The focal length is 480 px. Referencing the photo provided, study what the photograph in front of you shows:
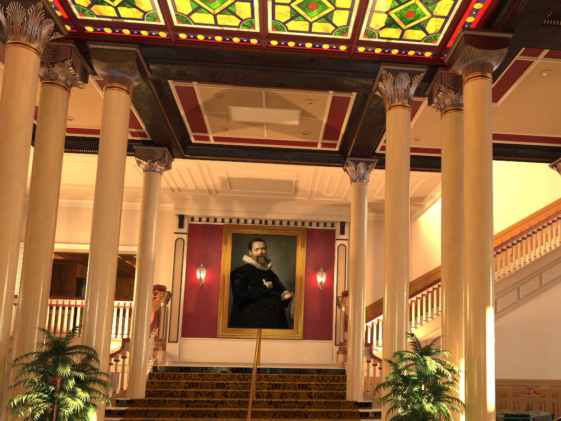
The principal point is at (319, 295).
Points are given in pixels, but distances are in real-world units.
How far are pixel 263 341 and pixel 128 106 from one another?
8.72m

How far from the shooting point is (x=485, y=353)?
559 centimetres

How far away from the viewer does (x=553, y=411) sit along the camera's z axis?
438 inches

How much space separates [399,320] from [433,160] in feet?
18.0

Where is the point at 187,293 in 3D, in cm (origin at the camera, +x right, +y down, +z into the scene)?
(-389, -6, 1420)

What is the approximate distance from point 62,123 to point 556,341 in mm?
10967

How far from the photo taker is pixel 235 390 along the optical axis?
9.62 m

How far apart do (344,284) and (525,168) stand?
24.1ft

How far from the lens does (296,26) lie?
6.37 meters

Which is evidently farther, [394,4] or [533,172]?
[533,172]

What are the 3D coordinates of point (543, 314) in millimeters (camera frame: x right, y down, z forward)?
(5398, 454, 11404)

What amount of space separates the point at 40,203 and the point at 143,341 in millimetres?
3696

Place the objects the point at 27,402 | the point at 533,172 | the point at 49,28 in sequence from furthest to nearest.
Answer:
the point at 533,172
the point at 49,28
the point at 27,402

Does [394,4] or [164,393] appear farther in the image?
[164,393]

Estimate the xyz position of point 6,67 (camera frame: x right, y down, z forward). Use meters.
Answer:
(-3.63, -2.63, 5.51)

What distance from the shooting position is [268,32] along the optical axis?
6.49m

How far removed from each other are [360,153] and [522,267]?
4.95 meters

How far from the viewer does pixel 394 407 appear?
18.7ft

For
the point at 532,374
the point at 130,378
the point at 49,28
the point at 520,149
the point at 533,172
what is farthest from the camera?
the point at 533,172

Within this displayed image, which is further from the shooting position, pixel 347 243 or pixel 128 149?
pixel 347 243

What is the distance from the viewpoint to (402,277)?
6.47m

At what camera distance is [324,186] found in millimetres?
12815

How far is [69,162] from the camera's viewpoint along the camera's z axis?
1144cm
